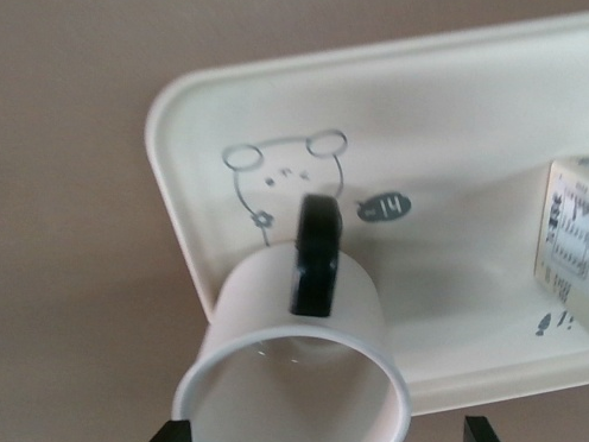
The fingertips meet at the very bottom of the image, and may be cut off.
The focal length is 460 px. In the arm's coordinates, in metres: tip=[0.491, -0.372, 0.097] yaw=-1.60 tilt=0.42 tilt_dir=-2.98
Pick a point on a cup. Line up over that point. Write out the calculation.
Cup: at (291, 385)
Where the gripper would land: (323, 276)
Gap right in the image ≈ -0.022 m
Gap up in the image ≈ -0.047 m
Image right, in the arm's axes = (cos(yaw), sin(yaw)) = (cos(-1.60), sin(-1.60)) = (-0.029, -1.000)
Image up, in the arm's axes = (-sin(yaw), cos(yaw)) = (1.000, -0.029)
Move = gap right × image right + gap up × image up = -0.022 × (-0.029, -1.000) + (-0.047) × (1.000, -0.029) = (-0.046, 0.023) m
Target = tip + move = (0.491, -0.372) + (-0.046, 0.023) = (0.445, -0.349) m
Length of the move = √((-0.046)² + 0.023²) = 0.051 m
Lined up already (within 0.02 m)? 0.051 ≥ 0.02, so no
